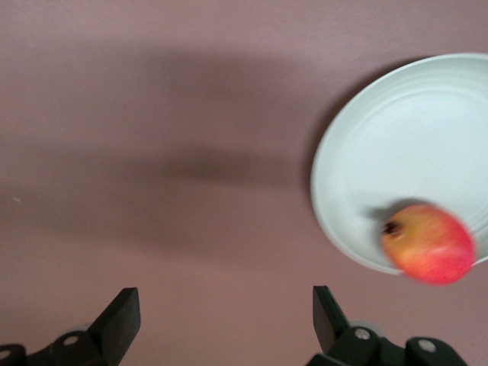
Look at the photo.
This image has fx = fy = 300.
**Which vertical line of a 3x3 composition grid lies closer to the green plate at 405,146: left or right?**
Right

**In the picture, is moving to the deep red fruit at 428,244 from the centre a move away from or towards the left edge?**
Away from

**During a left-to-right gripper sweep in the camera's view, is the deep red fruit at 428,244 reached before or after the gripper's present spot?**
After

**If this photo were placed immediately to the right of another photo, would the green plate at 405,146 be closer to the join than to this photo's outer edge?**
No

